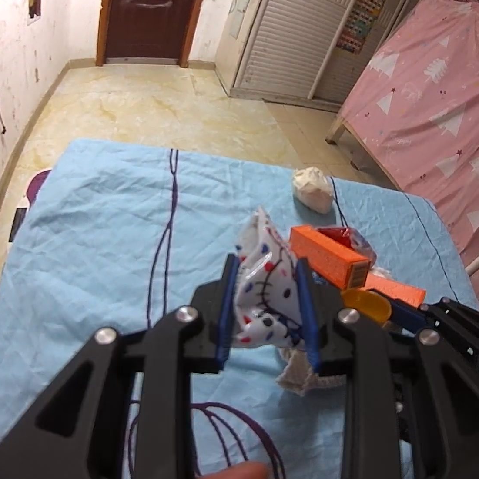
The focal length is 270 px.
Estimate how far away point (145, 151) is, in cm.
28.8
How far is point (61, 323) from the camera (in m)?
0.139
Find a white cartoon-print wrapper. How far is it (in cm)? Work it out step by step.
Location: (266, 301)
Edge pixels: (237, 277), (294, 278)
Span in pixels = sqrt((294 - 237)^2 + (278 - 277)^2) = 57 px
Real span ≈ 2.2 cm
Distance from the camera = focal length * real span / span in pixels = 270 * 2.2 / 57 = 10.4 cm
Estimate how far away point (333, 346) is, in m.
0.068
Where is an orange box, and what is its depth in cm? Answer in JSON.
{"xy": [346, 268], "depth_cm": 18.8}
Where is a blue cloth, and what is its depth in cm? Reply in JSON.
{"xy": [87, 256], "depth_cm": 18.5}
